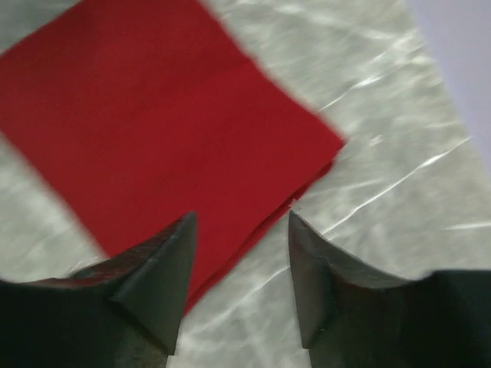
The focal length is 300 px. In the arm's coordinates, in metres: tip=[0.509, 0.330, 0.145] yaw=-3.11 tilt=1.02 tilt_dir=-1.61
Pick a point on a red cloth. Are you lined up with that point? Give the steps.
Red cloth: at (135, 106)
Going straight down, the gripper lands at: (233, 221)
Error right in the image ≈ -0.087 m
Error up in the image ≈ 0.100 m
Image right, in the arm's axes = (cos(yaw), sin(yaw)) = (cos(-3.11), sin(-3.11)) = (-1.000, -0.032)
Image up, in the arm's axes = (-sin(yaw), cos(yaw)) = (0.032, -1.000)
Move = error right · image right + error up · image up = -0.087 · (-1.000, -0.032) + 0.100 · (0.032, -1.000) = (0.090, -0.097) m
Goal = tip + move = (0.509, 0.330) + (0.090, -0.097) = (0.599, 0.233) m
Distance to move = √(0.090² + (-0.097)²) = 0.132 m
Lined up (within 0.02 m)? 0.132 ≥ 0.02, so no
